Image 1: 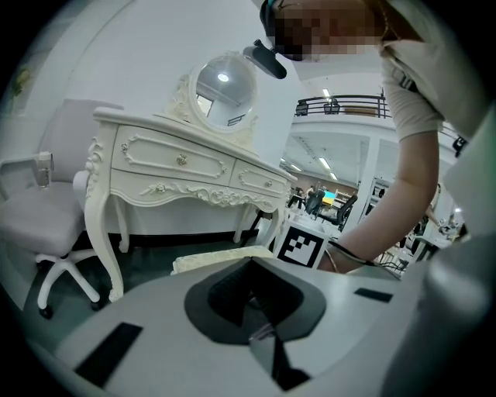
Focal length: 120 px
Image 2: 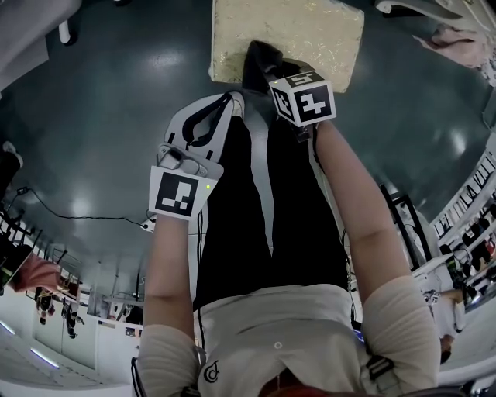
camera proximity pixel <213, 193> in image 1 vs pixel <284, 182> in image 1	pixel <213, 193> in image 1
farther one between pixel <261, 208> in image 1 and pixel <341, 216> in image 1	pixel <341, 216> in image 1
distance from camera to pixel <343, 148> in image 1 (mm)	2808
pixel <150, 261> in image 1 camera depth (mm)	588
